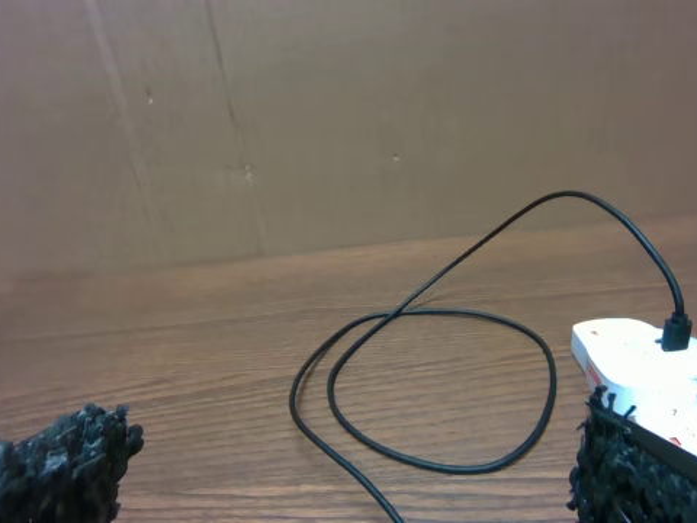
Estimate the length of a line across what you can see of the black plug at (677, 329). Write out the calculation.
Real span: about 2.4 cm
Opposite edges: (673, 350), (681, 312)
Apparent span = sqrt((681 - 673)^2 + (350 - 312)^2) = 39 px
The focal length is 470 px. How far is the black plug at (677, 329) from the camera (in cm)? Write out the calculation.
Depth = focal length * real span / apparent span = 470 * 2.4 / 39 = 28.9 cm
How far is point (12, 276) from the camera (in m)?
0.693
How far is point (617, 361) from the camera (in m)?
0.290
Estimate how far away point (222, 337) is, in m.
0.476
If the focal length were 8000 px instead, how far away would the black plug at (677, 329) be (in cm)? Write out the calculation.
Depth = focal length * real span / apparent span = 8000 * 2.4 / 39 = 492.3 cm
